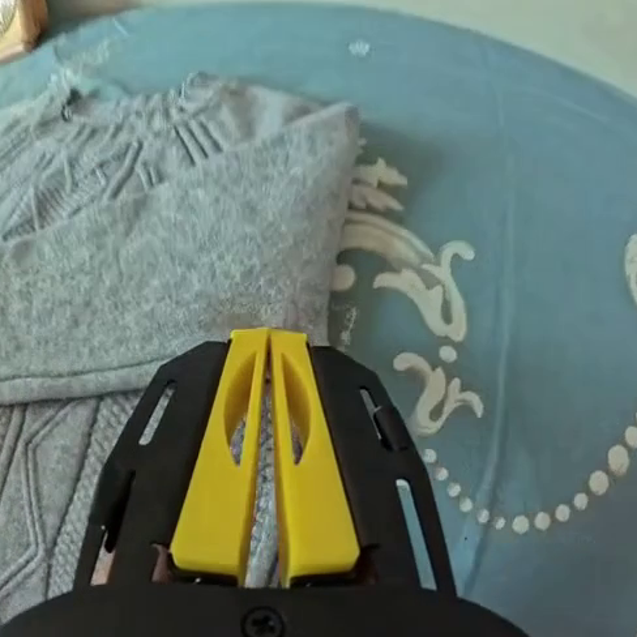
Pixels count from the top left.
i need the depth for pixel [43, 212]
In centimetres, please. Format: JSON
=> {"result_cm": 25.3}
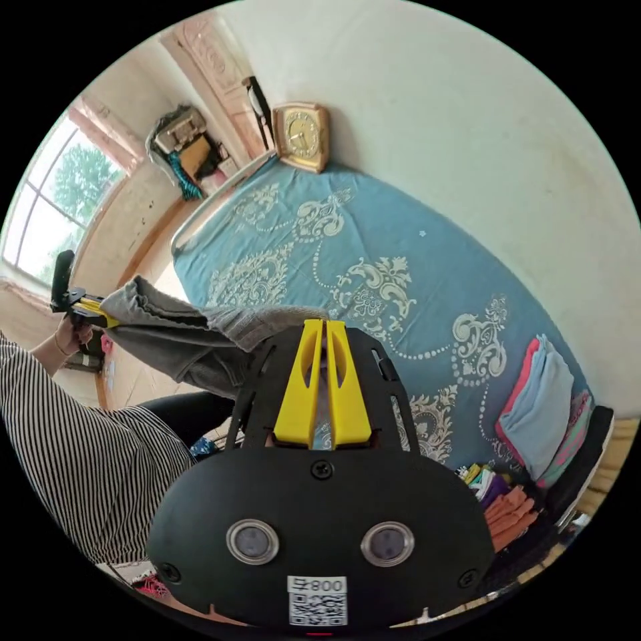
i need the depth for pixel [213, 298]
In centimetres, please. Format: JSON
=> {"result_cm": 72.9}
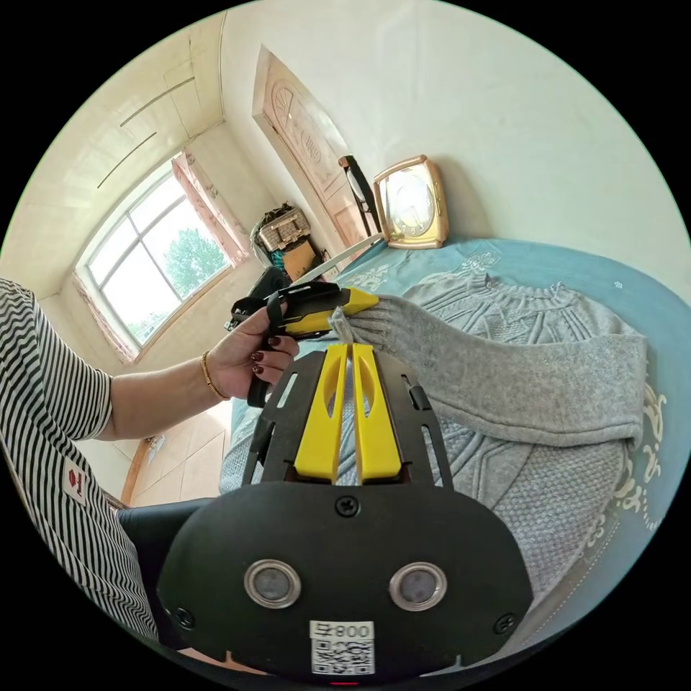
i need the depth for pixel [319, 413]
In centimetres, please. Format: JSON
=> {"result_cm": 7.6}
